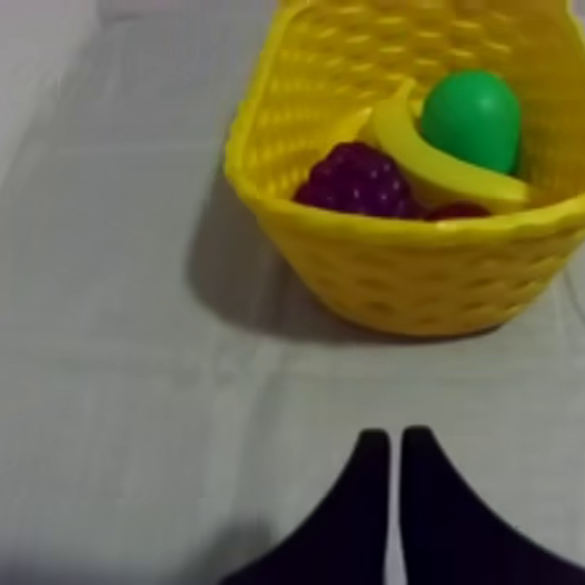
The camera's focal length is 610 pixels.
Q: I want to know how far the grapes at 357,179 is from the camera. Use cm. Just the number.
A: 32.2
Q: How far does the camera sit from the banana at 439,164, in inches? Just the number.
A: 14.2
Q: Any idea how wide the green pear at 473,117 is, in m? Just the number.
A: 0.065
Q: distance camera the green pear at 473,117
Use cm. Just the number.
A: 36.7
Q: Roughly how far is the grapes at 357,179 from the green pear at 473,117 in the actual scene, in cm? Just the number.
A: 9.8
